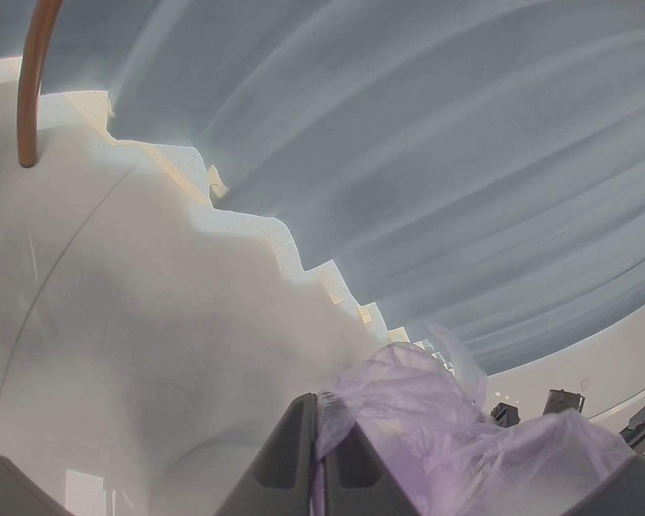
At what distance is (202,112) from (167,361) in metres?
0.364

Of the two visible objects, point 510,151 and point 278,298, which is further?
point 278,298

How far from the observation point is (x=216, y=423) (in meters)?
0.236

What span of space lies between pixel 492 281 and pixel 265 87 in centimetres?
68.2

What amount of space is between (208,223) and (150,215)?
0.336 ft

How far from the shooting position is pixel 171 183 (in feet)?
1.133

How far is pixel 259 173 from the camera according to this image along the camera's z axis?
31.9cm

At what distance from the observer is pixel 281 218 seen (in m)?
0.490

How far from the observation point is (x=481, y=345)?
36.25 inches

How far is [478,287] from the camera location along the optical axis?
0.573 meters

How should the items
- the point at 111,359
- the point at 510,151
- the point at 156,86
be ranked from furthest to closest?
the point at 510,151 > the point at 156,86 > the point at 111,359

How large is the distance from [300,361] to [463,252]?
0.421 m

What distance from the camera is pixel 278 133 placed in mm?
283

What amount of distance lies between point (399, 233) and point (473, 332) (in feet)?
2.159

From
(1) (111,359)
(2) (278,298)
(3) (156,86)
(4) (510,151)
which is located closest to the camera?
(1) (111,359)

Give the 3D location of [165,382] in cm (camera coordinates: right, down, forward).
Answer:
(-18.6, 14.5, 21.5)

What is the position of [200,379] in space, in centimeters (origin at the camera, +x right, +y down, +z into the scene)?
(-15.8, 15.5, 25.1)

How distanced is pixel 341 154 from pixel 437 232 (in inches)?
11.12

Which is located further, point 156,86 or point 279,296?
point 279,296

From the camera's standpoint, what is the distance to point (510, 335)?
0.845 metres

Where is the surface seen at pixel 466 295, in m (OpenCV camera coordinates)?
(0.410, 0.100, 0.590)

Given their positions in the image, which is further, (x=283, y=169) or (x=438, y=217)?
(x=438, y=217)

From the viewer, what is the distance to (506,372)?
1.403 metres
